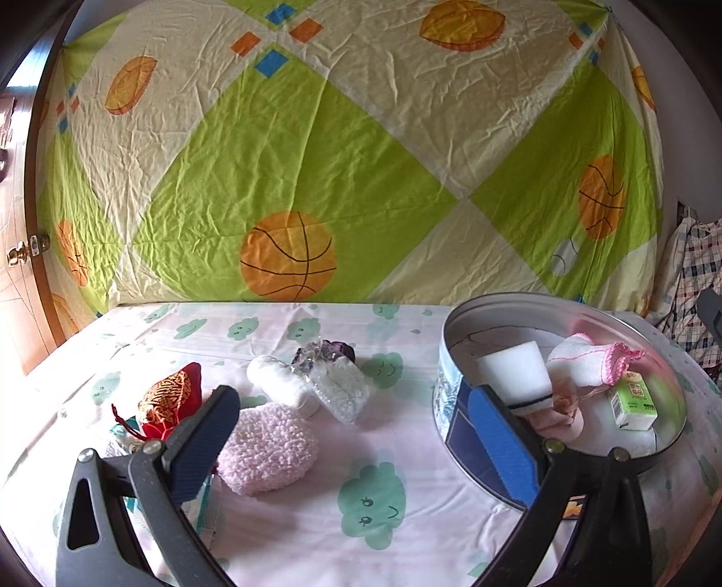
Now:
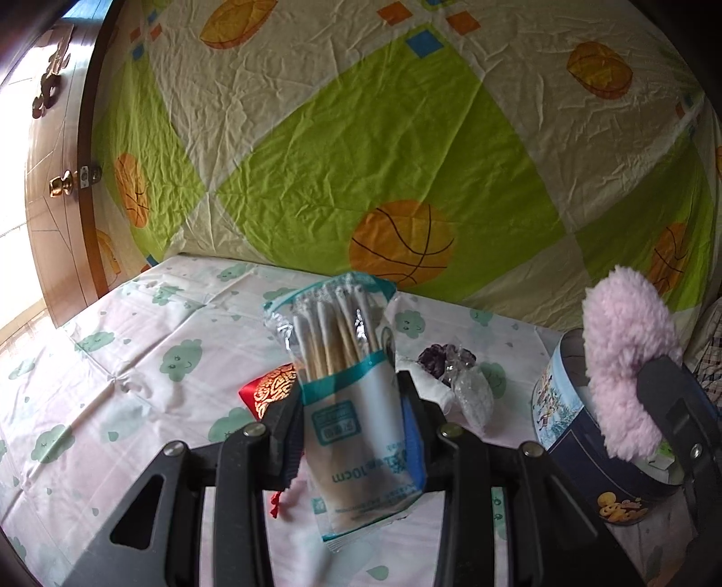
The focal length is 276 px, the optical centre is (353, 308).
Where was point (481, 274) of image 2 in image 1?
[375, 267]
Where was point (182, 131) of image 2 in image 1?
[100, 194]
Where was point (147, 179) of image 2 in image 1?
[82, 241]
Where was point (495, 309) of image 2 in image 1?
[404, 300]
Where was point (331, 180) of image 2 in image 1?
[212, 212]
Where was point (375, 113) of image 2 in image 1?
[236, 141]
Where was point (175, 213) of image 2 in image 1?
[107, 268]
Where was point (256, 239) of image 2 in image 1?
[169, 279]
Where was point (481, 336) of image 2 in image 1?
[381, 329]
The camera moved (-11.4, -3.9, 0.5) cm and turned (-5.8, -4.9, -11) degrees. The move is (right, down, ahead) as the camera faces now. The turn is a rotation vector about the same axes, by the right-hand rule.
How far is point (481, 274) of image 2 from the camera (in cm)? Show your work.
In image 1: (375, 267)
Lens distortion: too large to triangulate
Depth by eye ~ 38.4 cm
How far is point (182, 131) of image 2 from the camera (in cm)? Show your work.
In image 1: (100, 194)
Lens distortion: too large to triangulate
Depth by eye ~ 32.7 cm
